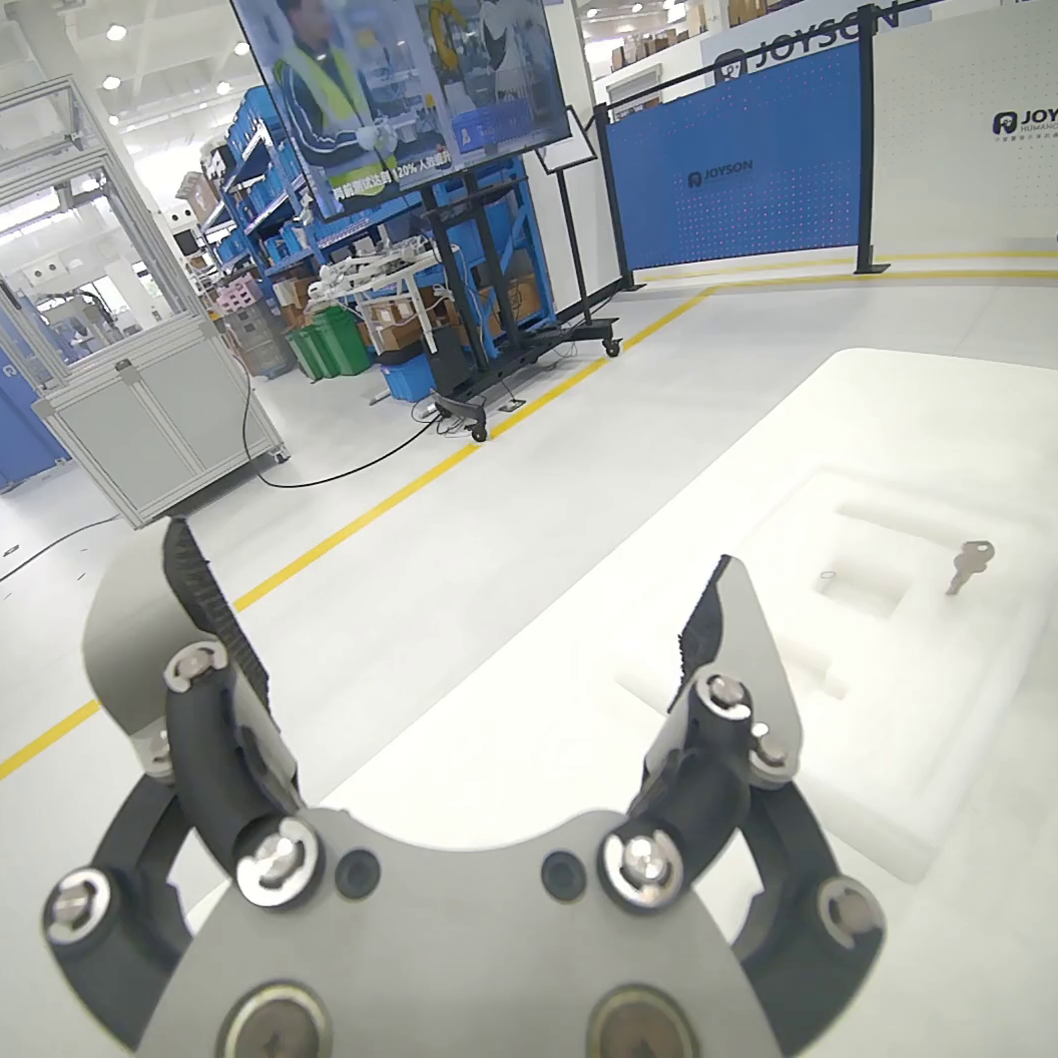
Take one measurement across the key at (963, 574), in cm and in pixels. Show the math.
Real size ≈ 4.1 cm
Endpoints: (950, 596), (984, 541)
Apparent size = sqrt((984 - 950)^2 + (596 - 541)^2) = 65 px
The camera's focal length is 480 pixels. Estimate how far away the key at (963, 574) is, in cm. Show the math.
Depth = focal length * real size / apparent size = 480 * 4.1 / 65 = 30.3 cm
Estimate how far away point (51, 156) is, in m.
2.145
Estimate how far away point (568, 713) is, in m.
0.361
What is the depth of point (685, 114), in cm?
266.5
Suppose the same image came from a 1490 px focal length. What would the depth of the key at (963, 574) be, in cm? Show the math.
Depth = focal length * real size / apparent size = 1490 * 4.1 / 65 = 94.0 cm
